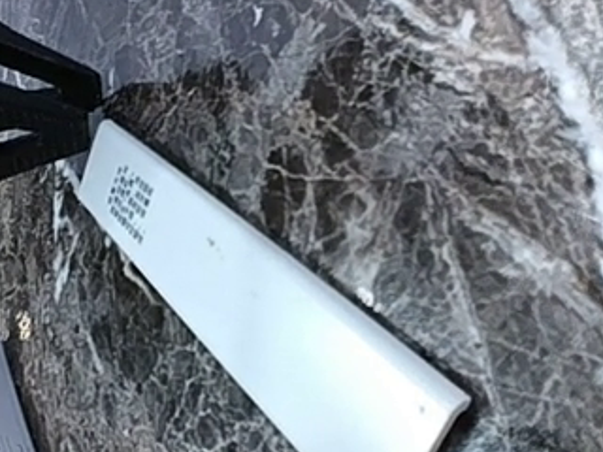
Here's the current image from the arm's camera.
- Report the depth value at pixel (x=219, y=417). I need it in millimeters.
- 137 millimeters
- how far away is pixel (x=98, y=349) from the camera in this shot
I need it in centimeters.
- 19 centimeters
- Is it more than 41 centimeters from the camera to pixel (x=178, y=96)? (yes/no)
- No
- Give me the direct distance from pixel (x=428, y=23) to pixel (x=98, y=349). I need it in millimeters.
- 135 millimeters
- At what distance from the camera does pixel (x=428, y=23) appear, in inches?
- 4 inches
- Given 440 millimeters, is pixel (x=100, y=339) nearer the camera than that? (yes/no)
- Yes
